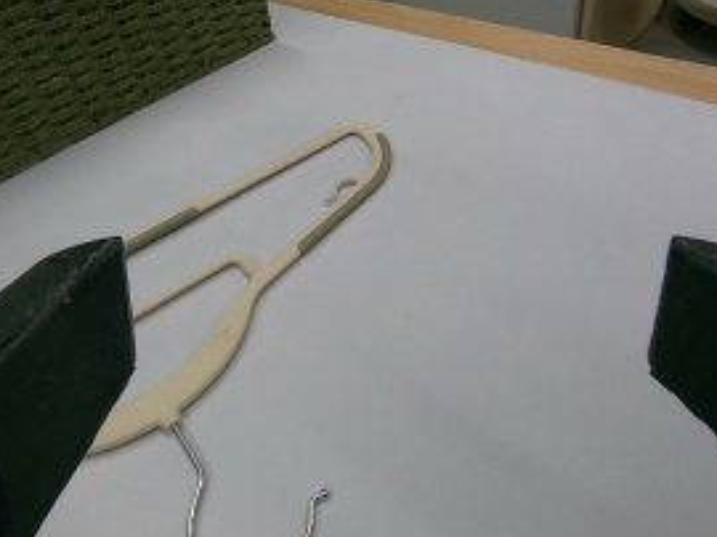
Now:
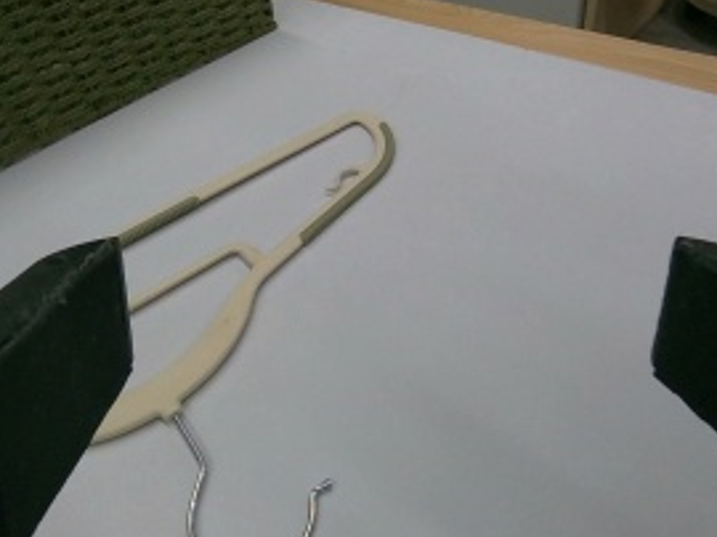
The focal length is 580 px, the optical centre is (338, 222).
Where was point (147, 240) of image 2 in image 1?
[146, 251]
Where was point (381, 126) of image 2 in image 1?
[377, 136]
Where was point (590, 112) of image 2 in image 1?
[585, 121]
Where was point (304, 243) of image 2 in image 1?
[301, 253]
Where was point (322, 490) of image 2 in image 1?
[321, 498]
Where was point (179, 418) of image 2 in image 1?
[178, 428]
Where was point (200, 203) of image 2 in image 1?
[199, 214]
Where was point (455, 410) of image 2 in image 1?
[452, 418]
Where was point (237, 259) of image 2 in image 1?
[235, 269]
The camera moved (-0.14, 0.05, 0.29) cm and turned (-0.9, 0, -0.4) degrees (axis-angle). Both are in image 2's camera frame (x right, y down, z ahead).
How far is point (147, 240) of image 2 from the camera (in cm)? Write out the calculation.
In image 1: (146, 251)
Lens distortion: small
Without the rotation = (146, 251) rotated by (0.9, 0, 0.4) degrees = (146, 241)
Disparity in x = 146 - 147 = -1 px, too small to triangulate
Estimated depth ≈ 33.2 cm
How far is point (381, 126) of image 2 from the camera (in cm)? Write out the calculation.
In image 1: (377, 136)
Lens distortion: small
Without the rotation = (377, 136) rotated by (0.9, 0, 0.4) degrees = (378, 127)
Disparity in x = 378 - 381 = -3 px, too small to triangulate
Estimated depth ≈ 38.7 cm
